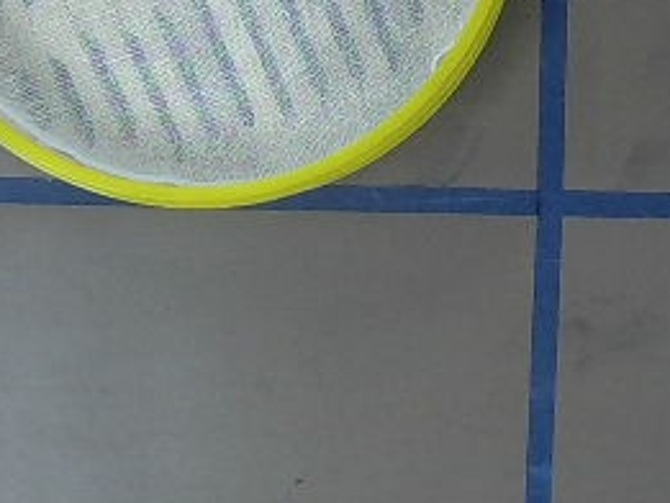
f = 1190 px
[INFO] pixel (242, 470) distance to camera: 46.2 centimeters
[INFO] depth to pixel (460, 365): 45.4 centimeters
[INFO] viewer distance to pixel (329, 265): 45.3 centimeters
